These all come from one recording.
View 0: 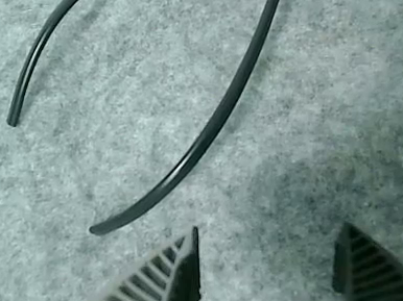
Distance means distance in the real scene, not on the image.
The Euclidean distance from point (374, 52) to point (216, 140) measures 63 millimeters.
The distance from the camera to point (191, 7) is 187 millimeters.
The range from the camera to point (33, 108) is 203 millimeters.
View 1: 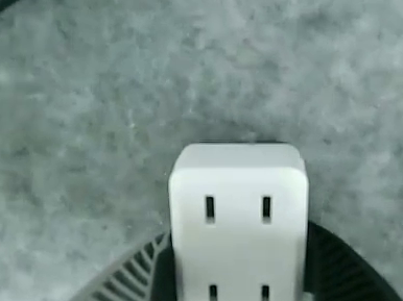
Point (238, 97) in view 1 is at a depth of 114 millimeters.
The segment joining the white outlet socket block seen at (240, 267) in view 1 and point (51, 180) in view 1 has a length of 58 millimeters.
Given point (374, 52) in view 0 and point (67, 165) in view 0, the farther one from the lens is point (67, 165) in view 0.
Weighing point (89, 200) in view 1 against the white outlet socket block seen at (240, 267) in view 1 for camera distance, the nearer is the white outlet socket block seen at (240, 267) in view 1.
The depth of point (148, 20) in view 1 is 113 millimeters.
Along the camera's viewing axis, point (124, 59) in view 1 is 117 millimeters out.
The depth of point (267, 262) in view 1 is 104 millimeters.
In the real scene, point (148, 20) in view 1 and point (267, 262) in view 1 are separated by 63 millimeters, point to point.
